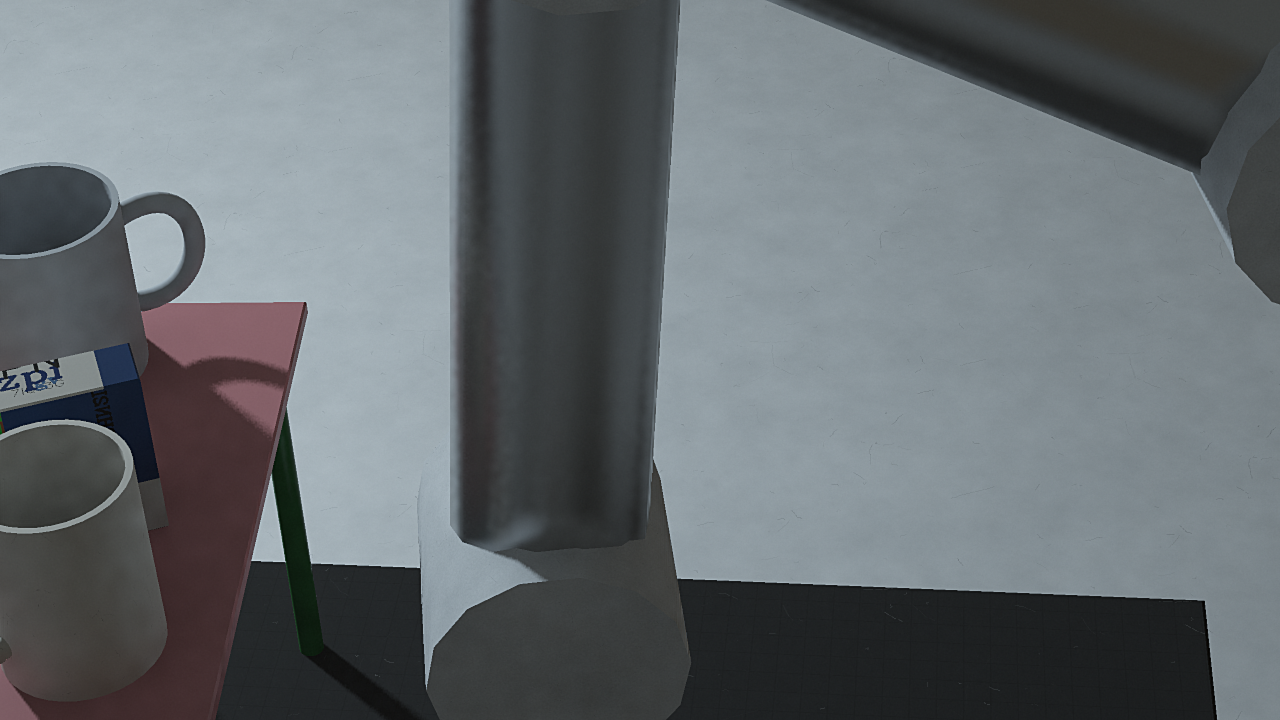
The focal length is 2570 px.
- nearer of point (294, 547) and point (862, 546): Point (294, 547).
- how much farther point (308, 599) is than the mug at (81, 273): 0.17 metres.
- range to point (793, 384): 2.54 metres.
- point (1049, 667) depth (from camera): 1.28 metres.
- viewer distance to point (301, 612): 1.29 metres.
